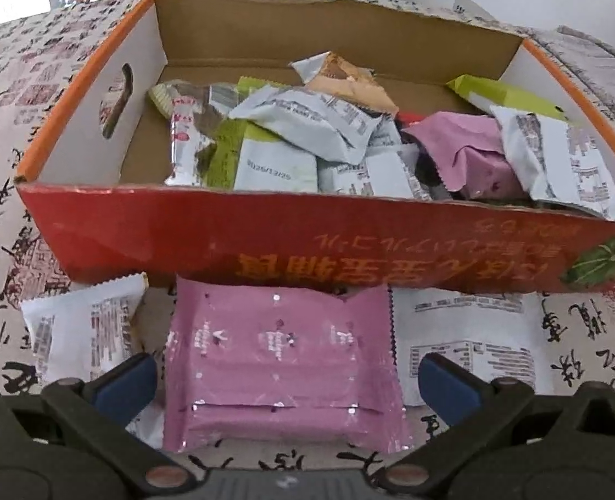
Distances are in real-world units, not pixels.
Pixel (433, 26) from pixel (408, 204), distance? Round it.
Approximately 24 centimeters
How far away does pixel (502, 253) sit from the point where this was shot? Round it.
Approximately 17 centimeters
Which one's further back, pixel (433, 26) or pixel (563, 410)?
Pixel (433, 26)
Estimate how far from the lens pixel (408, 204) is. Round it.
Approximately 14 centimeters
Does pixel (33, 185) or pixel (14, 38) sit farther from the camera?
Pixel (14, 38)
